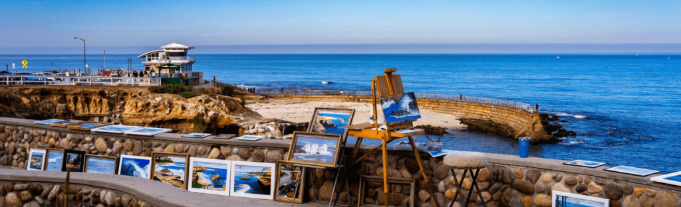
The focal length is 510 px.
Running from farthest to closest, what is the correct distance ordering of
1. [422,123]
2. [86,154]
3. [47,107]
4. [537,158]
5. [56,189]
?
[422,123] > [47,107] > [86,154] > [537,158] > [56,189]

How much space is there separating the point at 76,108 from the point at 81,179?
81.0ft

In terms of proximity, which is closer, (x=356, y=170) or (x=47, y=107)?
(x=356, y=170)

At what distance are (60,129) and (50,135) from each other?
248 millimetres

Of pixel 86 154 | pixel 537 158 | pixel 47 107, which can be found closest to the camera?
pixel 537 158

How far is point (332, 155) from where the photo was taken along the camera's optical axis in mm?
6430

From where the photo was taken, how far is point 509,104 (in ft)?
139

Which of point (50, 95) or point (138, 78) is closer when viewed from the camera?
point (50, 95)

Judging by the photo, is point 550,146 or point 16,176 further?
point 550,146

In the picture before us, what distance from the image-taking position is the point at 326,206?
6965 mm

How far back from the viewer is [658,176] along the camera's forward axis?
17.1 ft

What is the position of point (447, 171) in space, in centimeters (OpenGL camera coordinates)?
(137, -87, -655)

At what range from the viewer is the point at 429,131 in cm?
3591

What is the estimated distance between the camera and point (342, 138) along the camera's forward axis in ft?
21.6

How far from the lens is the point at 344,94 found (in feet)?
167

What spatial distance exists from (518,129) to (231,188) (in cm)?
3361

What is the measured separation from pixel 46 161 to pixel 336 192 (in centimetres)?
464

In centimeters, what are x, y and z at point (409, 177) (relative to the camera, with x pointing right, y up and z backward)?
(92, -98, -681)

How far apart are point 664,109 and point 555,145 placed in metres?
32.3

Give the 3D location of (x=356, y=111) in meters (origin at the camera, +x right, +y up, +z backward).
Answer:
(1.34, -0.63, -42.19)

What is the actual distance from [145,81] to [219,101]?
25.2 feet

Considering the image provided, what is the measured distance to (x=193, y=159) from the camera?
7.40m

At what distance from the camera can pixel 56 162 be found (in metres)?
7.92
